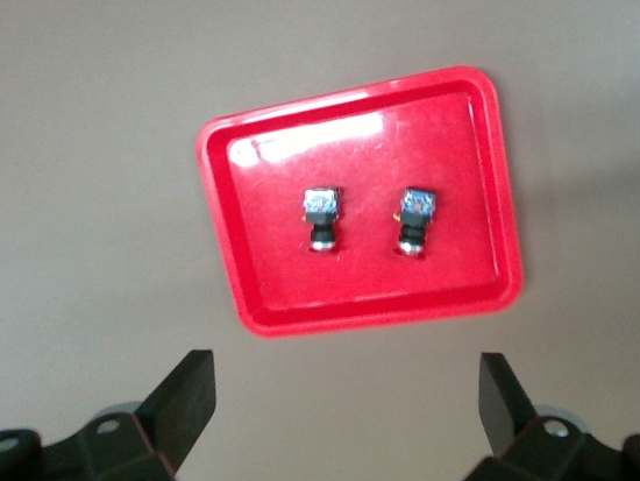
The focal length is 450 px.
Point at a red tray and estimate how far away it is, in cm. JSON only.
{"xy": [374, 140], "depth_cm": 50.5}
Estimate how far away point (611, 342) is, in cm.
51.4
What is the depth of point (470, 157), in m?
0.494
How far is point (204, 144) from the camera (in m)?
0.508
